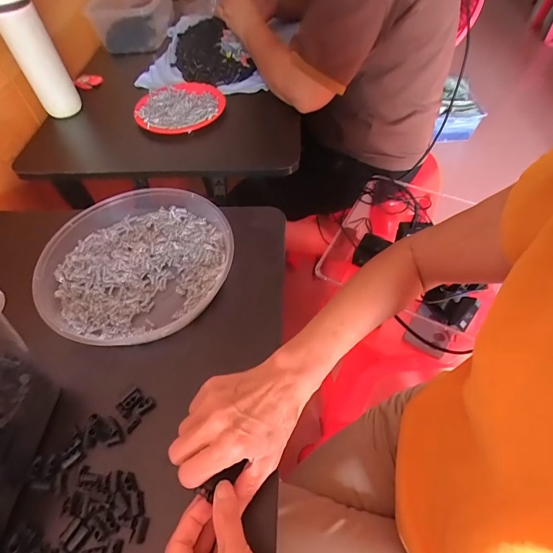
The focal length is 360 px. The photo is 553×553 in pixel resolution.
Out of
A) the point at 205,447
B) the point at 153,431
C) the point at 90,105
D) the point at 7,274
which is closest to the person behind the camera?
the point at 205,447

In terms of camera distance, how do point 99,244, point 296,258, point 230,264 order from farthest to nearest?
point 296,258
point 99,244
point 230,264

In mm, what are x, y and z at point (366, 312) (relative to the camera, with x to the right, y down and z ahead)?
(91, 36, 366)

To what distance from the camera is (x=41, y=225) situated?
590 mm

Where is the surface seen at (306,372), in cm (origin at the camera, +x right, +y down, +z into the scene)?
(2.6, 8.5, 32.2)

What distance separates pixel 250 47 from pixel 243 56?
0.257ft

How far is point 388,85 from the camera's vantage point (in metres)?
0.724

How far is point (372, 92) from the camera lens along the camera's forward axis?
2.403ft

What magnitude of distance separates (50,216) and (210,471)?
520 mm

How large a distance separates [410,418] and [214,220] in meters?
0.338

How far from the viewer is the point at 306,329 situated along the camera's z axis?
35.1 cm

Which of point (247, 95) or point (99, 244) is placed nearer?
point (99, 244)

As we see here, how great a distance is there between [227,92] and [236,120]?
100mm

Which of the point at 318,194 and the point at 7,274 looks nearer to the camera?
the point at 7,274

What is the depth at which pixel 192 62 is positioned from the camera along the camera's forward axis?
74.3cm

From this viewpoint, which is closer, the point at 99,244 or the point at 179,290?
the point at 179,290

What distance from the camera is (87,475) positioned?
326 millimetres

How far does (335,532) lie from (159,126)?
667mm

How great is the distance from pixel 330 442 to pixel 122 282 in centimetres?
35.9

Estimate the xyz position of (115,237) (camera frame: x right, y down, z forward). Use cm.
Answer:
(-22.2, -5.4, 49.8)

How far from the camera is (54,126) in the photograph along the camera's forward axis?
0.724 meters

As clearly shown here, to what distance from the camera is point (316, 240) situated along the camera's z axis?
100.7cm

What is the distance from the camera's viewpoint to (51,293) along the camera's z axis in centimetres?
42.9
